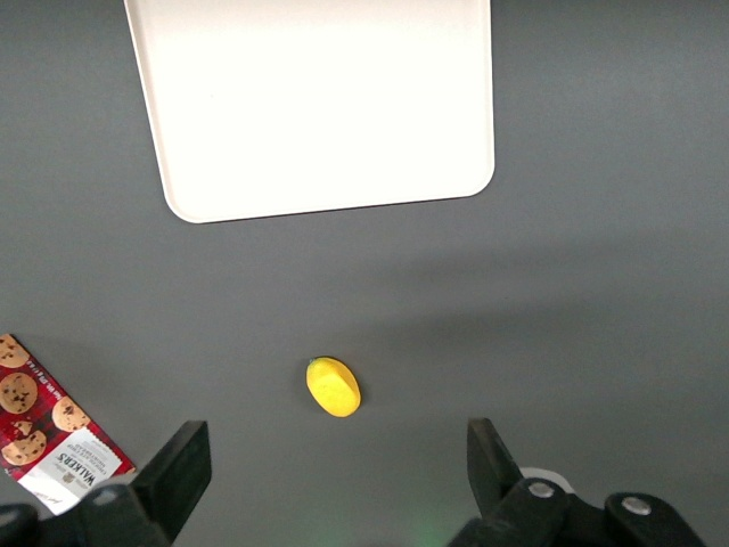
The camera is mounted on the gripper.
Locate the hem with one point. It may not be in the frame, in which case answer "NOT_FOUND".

NOT_FOUND

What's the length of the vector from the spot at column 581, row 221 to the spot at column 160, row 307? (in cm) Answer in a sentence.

The distance from the spot at column 581, row 221 to the spot at column 160, row 307 is 53.5 centimeters.

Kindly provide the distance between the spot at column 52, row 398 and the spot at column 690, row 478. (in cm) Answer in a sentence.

The distance from the spot at column 52, row 398 to the spot at column 690, row 478 is 89.2 centimeters.

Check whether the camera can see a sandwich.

No.

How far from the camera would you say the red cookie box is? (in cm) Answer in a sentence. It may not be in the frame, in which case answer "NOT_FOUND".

From the viewpoint of this photo, the red cookie box is 55.1 centimeters away.

